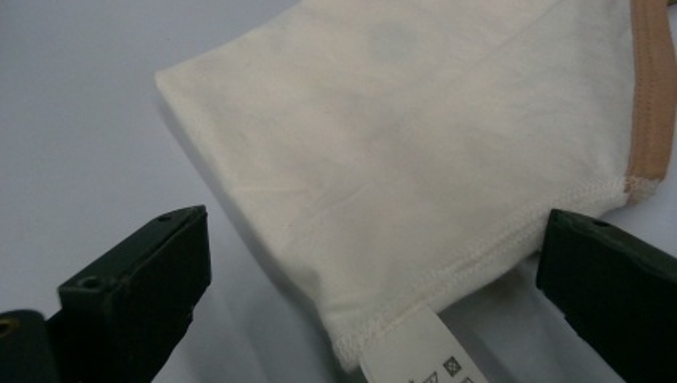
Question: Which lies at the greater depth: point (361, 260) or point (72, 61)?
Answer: point (72, 61)

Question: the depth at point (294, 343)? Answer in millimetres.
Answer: ~99 millimetres

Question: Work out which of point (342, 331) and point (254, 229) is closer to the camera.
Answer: point (342, 331)

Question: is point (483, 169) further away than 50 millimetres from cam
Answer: yep

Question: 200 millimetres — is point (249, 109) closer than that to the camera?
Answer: yep

